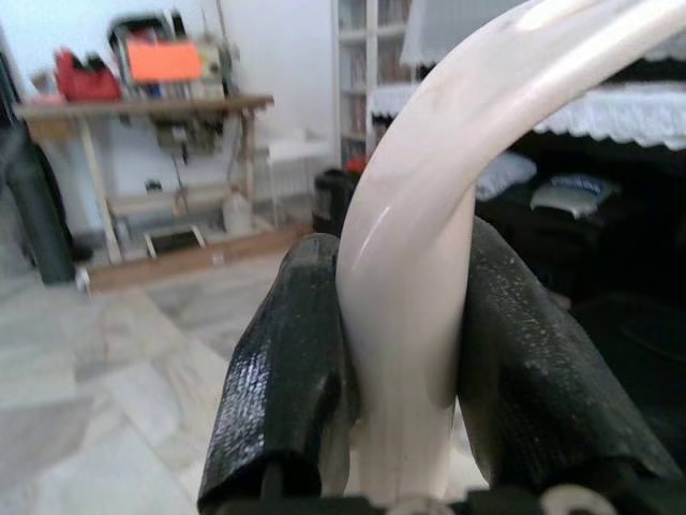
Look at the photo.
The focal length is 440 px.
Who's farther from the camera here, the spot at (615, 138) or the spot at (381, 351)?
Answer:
The spot at (615, 138).
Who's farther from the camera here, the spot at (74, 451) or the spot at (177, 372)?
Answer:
The spot at (177, 372).
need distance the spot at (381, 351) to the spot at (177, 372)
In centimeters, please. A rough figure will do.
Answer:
128 cm.
